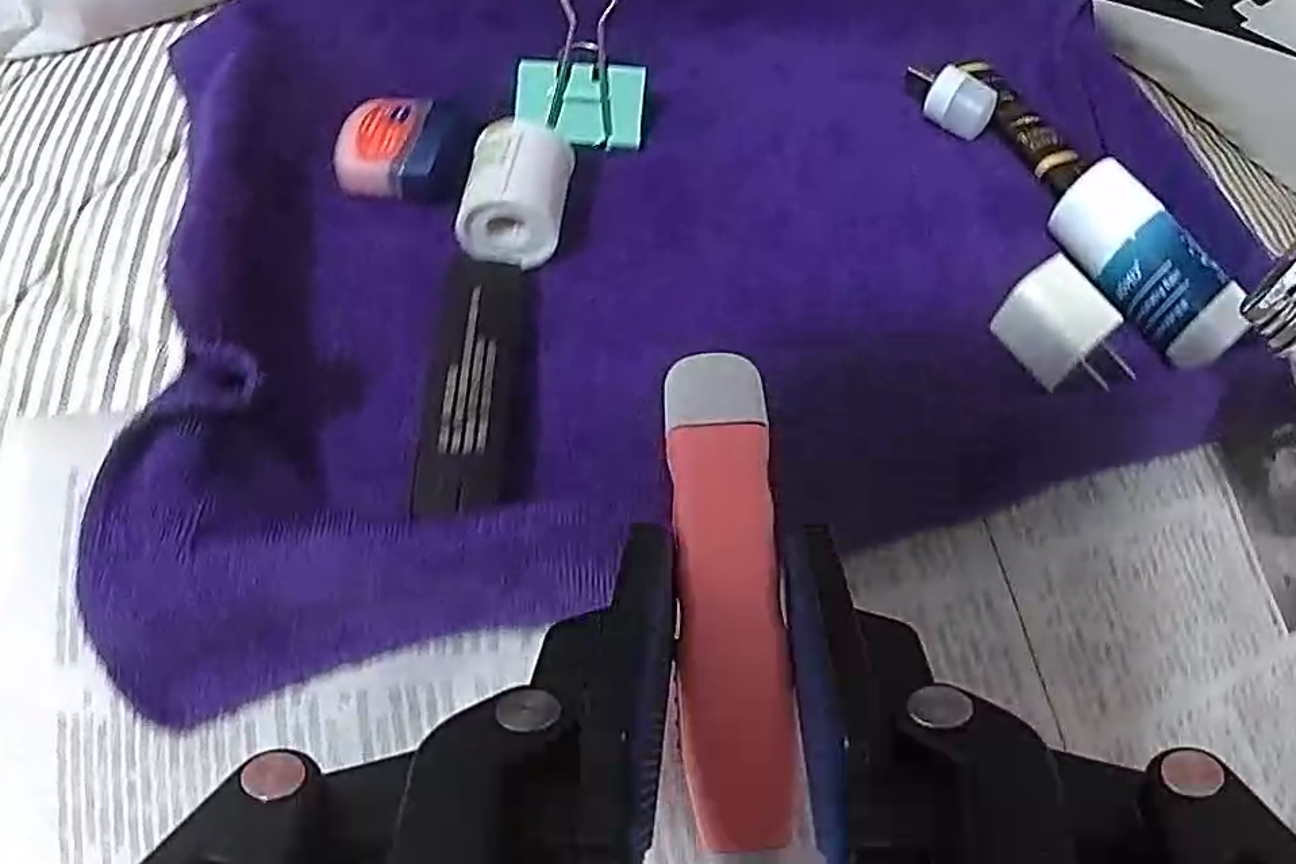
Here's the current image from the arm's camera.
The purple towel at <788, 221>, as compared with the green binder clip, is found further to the right in the image.
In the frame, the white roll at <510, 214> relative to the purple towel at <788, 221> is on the left.
